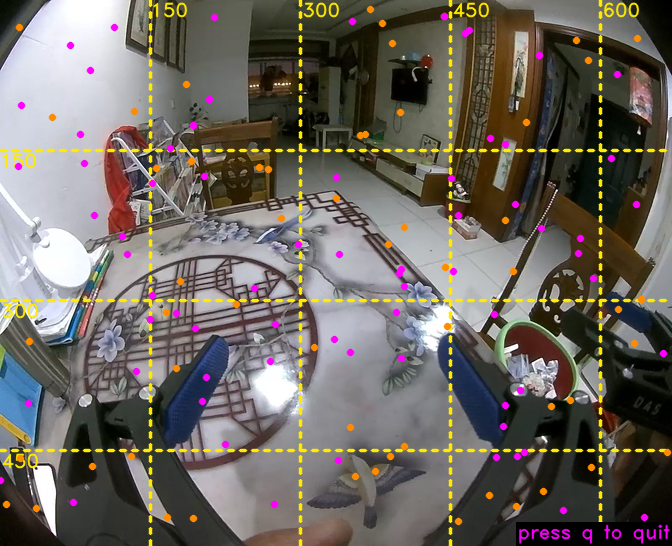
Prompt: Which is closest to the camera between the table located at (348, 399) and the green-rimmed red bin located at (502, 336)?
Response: I'd say the table.

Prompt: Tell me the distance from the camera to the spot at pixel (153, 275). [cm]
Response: Roughly 45.5 cm from the viewpoint.

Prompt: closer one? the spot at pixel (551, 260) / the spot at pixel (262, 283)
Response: The spot at pixel (262, 283) is closer to the camera.

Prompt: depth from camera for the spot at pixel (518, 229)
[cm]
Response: Estimated at 215.6 cm.

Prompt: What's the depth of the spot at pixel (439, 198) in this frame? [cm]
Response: It's about 259.3 cm away.

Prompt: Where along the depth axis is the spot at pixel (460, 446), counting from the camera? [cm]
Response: 22.9 cm from the camera.

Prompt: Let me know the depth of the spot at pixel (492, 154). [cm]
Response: Somewhere near 191.4 cm.

